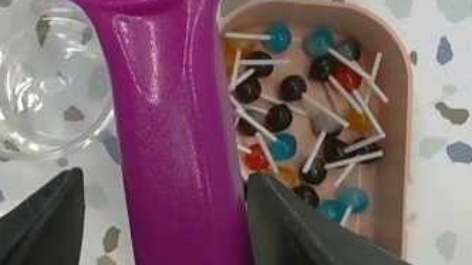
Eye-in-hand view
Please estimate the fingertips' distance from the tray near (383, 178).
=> 17.4cm
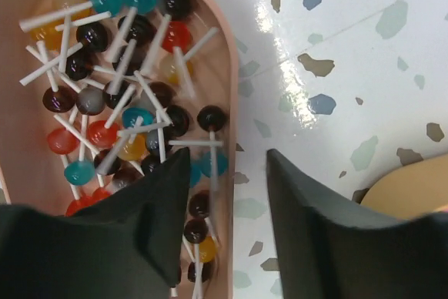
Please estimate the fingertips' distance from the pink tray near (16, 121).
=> 9.7cm
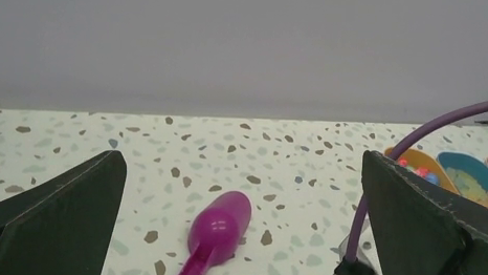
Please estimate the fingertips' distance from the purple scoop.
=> 33.5cm
